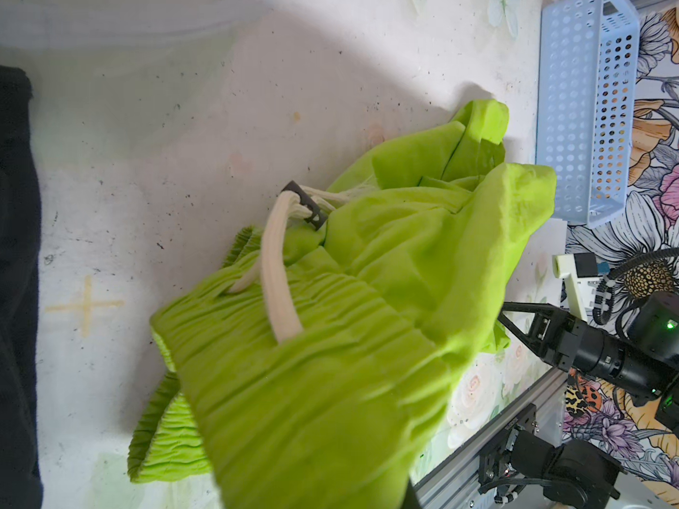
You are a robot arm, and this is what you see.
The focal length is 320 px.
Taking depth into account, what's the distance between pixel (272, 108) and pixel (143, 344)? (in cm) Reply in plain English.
Best guess: 17.1 cm.
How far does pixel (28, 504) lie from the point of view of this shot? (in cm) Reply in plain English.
It's about 16.3 cm away.
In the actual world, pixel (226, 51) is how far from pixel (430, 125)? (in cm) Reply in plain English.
They're about 22.3 cm apart.
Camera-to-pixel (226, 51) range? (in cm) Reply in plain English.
21.4 cm, roughly.
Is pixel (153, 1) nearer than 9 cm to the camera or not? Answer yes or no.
no
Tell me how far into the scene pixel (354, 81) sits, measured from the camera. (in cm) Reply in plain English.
Looks like 28.0 cm.
